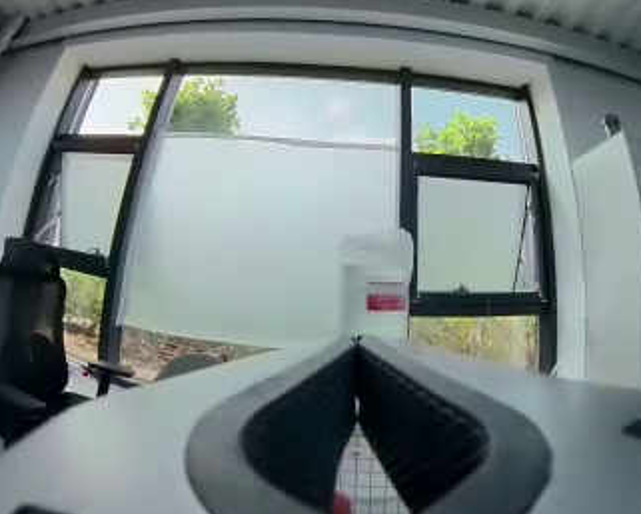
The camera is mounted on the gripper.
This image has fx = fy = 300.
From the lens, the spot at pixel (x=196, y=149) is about 6 feet away.
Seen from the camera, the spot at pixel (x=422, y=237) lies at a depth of 5 feet.
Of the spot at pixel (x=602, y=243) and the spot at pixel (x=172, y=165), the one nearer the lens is the spot at pixel (x=602, y=243).
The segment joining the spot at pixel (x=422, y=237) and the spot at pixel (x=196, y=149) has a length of 5 feet.
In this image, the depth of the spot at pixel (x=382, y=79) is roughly 6 feet.
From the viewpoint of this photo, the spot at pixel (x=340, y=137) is 6 feet away.
